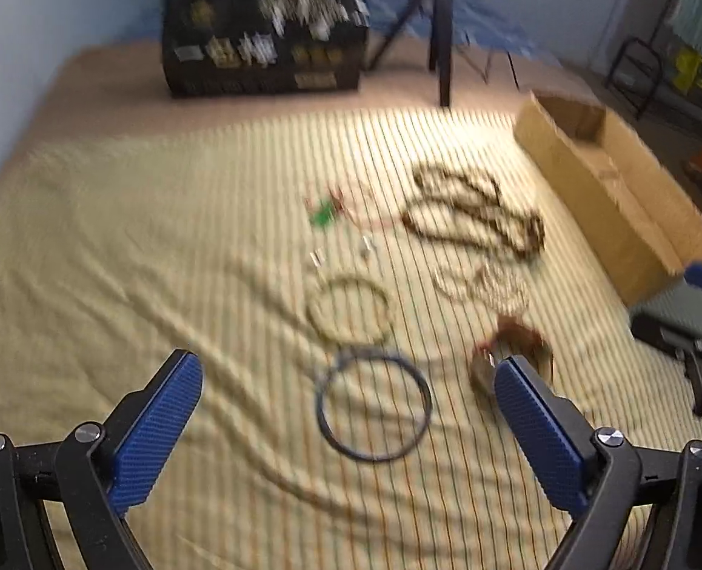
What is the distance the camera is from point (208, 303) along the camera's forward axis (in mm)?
243

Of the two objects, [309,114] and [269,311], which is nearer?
[269,311]

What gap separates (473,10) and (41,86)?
108.2 centimetres

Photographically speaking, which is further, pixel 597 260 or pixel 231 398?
pixel 597 260

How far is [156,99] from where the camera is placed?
36.4cm

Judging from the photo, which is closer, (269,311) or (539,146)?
(269,311)

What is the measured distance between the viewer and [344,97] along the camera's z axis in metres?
0.407

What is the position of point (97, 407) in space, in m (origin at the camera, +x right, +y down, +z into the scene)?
(-0.161, 0.083, 0.191)

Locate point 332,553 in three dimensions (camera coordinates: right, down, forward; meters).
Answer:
(-0.010, 0.155, 0.173)

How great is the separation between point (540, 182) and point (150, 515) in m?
0.452

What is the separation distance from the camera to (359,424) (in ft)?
0.713

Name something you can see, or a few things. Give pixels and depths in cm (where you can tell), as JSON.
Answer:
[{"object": "open cardboard box", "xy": [604, 191], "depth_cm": 27.6}, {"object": "red-strapped watch", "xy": [515, 335], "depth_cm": 25.0}, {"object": "dark blue bangle", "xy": [374, 403]}, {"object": "cream bead bracelet", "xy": [351, 311]}]

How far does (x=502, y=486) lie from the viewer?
20.2 centimetres

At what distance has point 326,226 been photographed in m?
0.292

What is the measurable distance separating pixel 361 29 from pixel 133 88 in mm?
299

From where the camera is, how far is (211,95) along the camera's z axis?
0.371 m

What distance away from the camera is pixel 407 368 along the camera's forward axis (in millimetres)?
240

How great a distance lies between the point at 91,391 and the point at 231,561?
13.8 cm
